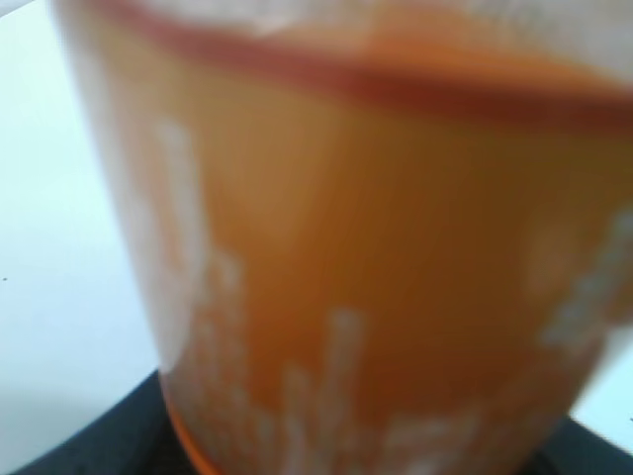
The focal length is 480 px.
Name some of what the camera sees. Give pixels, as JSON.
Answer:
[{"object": "blurred orange bottle", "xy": [376, 248]}]

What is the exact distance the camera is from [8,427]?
153 mm
